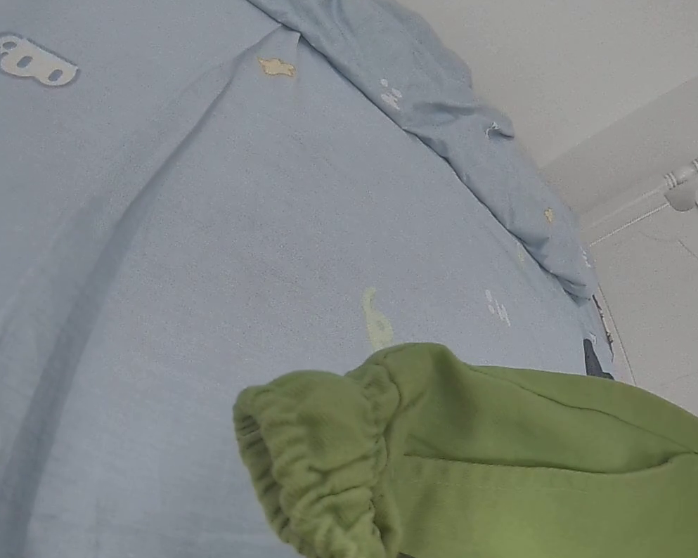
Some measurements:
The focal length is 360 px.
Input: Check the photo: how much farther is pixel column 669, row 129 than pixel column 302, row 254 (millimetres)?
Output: 915
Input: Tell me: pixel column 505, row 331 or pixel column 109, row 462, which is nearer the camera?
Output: pixel column 109, row 462
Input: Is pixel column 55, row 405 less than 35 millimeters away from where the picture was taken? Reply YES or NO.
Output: NO
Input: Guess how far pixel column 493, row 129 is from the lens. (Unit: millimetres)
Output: 581
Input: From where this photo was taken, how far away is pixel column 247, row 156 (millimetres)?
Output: 208
